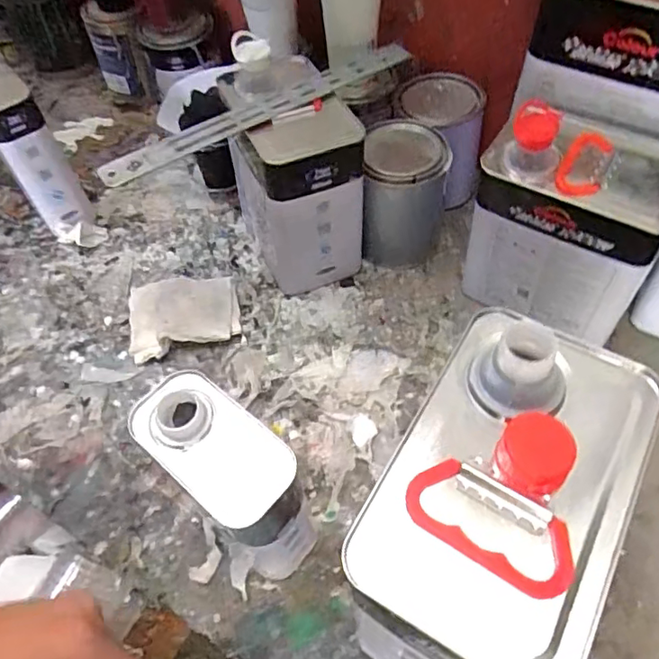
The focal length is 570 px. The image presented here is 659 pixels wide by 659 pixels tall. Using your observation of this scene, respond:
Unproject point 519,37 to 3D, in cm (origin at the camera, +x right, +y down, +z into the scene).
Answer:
(22.7, -34.9, 66.7)

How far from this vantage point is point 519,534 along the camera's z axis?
0.255m

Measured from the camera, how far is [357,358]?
60.9 centimetres

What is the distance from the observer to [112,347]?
62.2 cm

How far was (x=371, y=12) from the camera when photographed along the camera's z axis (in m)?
0.662

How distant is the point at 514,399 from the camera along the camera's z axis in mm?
279

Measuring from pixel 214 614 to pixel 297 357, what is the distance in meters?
0.249

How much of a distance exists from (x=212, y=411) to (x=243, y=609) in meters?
0.204

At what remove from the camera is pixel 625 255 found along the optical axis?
47.0cm

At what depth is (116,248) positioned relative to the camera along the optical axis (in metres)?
0.715

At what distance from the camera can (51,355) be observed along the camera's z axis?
62.6 centimetres

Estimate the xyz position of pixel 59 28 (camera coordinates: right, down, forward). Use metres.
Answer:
(-0.405, -0.453, 0.853)

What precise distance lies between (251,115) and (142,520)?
0.389 meters

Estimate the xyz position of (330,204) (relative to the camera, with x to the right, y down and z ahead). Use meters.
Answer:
(0.001, -0.123, 0.557)

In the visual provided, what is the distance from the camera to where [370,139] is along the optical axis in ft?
2.011

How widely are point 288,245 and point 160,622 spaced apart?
0.412 metres

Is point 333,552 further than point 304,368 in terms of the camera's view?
No

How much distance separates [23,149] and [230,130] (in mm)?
270

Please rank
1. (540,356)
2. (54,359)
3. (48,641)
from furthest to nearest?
1. (54,359)
2. (48,641)
3. (540,356)

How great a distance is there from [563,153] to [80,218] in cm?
56.9

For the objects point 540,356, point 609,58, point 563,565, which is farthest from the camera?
point 609,58

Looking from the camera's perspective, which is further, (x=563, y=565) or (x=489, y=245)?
(x=489, y=245)

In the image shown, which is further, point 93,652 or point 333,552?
point 333,552
